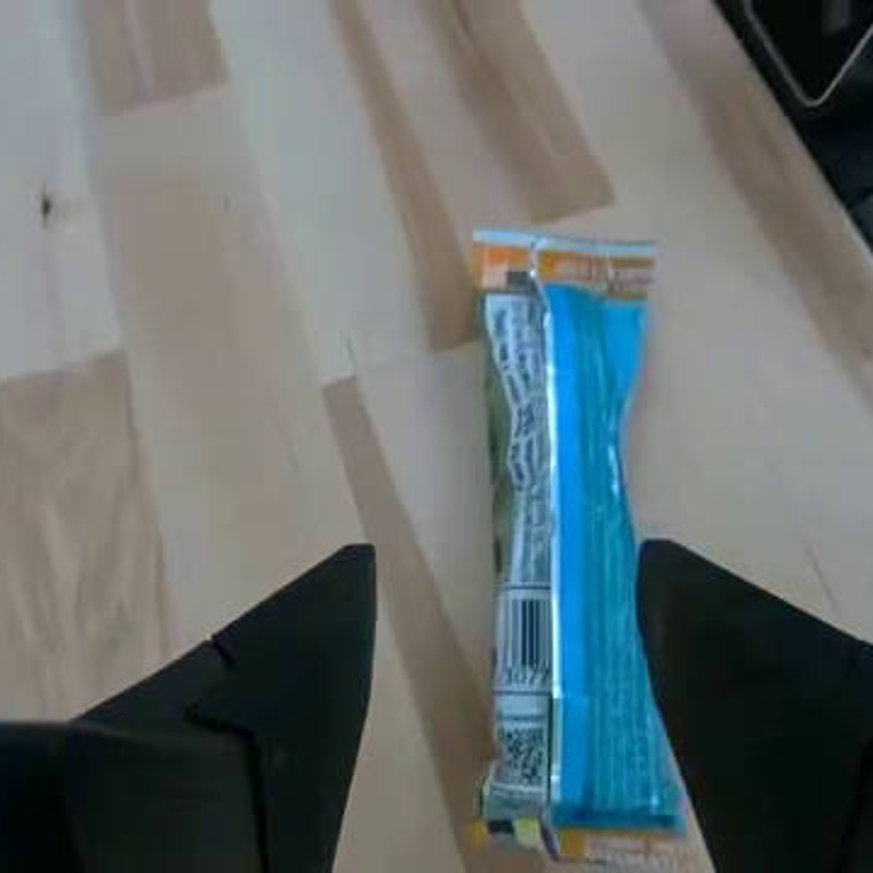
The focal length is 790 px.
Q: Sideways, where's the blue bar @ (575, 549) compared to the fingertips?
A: 0.016 meters right, more or less.
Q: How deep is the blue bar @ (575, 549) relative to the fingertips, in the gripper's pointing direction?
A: The blue bar @ (575, 549): 0.039 meters.
